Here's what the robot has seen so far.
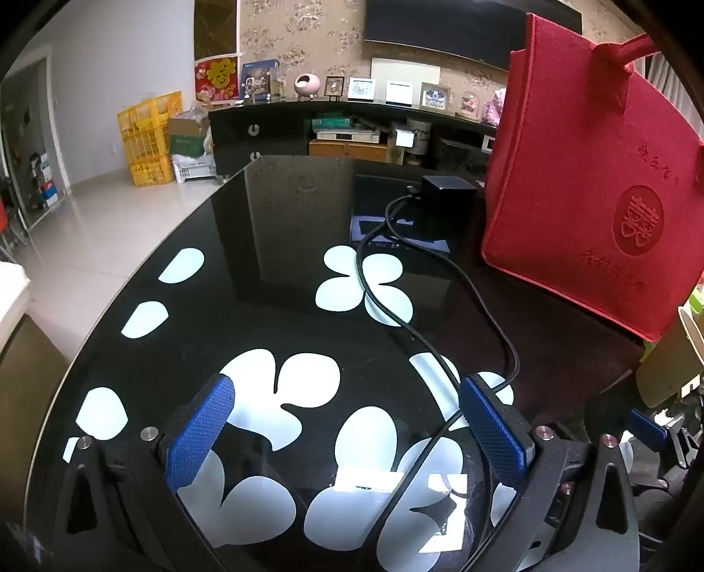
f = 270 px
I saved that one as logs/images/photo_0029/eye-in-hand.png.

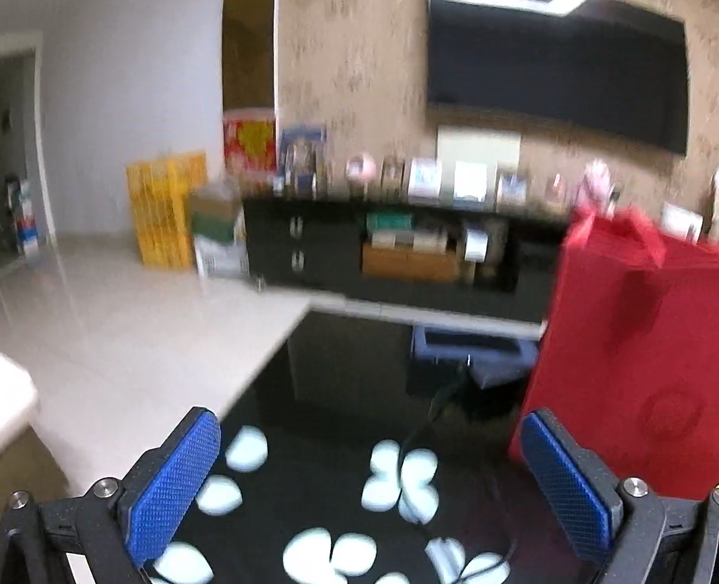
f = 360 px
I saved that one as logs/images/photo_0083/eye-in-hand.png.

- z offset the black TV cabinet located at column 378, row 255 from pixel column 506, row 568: 47.6 inches
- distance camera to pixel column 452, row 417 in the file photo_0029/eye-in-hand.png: 5.5 inches
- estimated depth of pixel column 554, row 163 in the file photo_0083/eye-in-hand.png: 56.5 inches
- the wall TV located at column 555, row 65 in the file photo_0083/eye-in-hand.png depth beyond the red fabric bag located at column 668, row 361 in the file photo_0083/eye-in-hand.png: 37.6 inches
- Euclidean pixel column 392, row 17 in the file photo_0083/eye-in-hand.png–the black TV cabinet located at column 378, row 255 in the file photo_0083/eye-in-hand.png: 45.5 inches
